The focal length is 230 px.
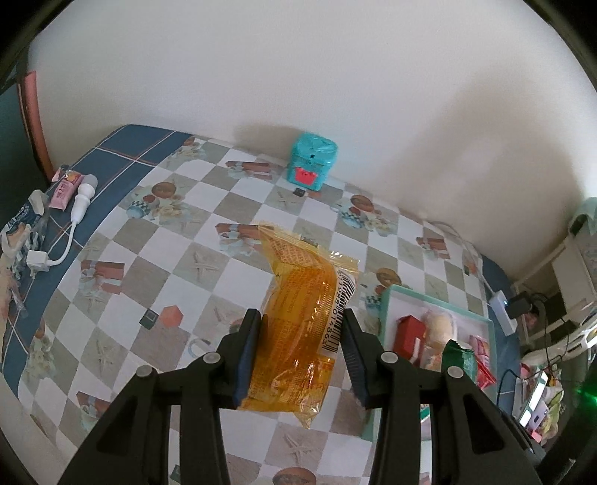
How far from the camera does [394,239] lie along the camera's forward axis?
16.78 inches

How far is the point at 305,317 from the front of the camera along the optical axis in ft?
0.335

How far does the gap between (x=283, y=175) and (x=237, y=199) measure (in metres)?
0.122

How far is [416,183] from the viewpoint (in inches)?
17.10

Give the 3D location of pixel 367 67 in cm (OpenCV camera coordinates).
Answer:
(12.2, -33.1, 28.5)

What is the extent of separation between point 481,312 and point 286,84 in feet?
2.075

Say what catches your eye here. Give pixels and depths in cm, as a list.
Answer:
- checkered tablecloth (179,261): 29.4 cm
- orange snack packet (302,328): 10.0 cm
- teal-rimmed tray (388,299): 31.0 cm

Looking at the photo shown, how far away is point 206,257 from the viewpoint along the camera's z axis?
1.014 ft

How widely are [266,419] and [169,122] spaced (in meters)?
0.655

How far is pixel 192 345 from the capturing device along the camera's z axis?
24.0 centimetres

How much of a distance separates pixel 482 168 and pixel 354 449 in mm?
558

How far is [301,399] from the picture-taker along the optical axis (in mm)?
92

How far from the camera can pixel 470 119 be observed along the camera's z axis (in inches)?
11.13

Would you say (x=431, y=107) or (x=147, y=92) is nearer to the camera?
(x=431, y=107)

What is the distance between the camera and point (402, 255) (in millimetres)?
408

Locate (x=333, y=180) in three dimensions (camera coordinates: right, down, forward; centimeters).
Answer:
(7.8, -16.6, 47.7)

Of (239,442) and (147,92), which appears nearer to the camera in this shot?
(239,442)
